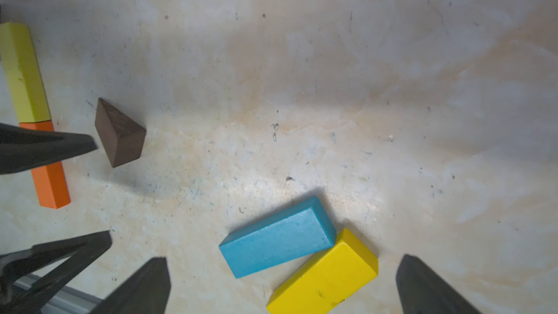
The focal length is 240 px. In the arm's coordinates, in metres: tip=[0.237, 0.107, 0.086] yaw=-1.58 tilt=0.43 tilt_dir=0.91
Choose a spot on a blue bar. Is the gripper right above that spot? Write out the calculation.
Blue bar: pixel (277, 239)
Spot straight below the gripper: (325, 182)
Gap right in the picture ≈ -0.030 m
Gap up in the picture ≈ -0.039 m
Picture right, in the arm's axes = (cos(yaw), sin(yaw)) = (cos(-1.58), sin(-1.58)) = (-0.009, -1.000)
Picture up, in the arm's axes = (-sin(yaw), cos(yaw)) = (1.000, -0.009)
Move = gap right × picture right + gap up × picture up = -0.030 × (-0.009, -1.000) + (-0.039) × (1.000, -0.009) = (-0.039, 0.030) m
Goal = tip + move = (0.237, 0.107) + (-0.039, 0.030) = (0.198, 0.137) m
Distance to move = √((-0.039)² + 0.030²) = 0.049 m
Lined up (within 0.02 m)? 0.049 ≥ 0.02, so no
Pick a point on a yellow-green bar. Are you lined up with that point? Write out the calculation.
Yellow-green bar: pixel (22, 71)
Spot straight below the gripper: (325, 182)
Gap right in the picture ≈ -0.295 m
Gap up in the picture ≈ 0.067 m
Picture right, in the arm's axes = (cos(yaw), sin(yaw)) = (cos(-1.58), sin(-1.58)) = (-0.009, -1.000)
Picture up, in the arm's axes = (-sin(yaw), cos(yaw)) = (1.000, -0.009)
Move = gap right × picture right + gap up × picture up = -0.295 × (-0.009, -1.000) + 0.067 × (1.000, -0.009) = (0.070, 0.294) m
Goal = tip + move = (0.237, 0.107) + (0.070, 0.294) = (0.307, 0.401) m
Distance to move = √(0.070² + 0.294²) = 0.302 m
Lined up (within 0.02 m)? 0.302 ≥ 0.02, so no
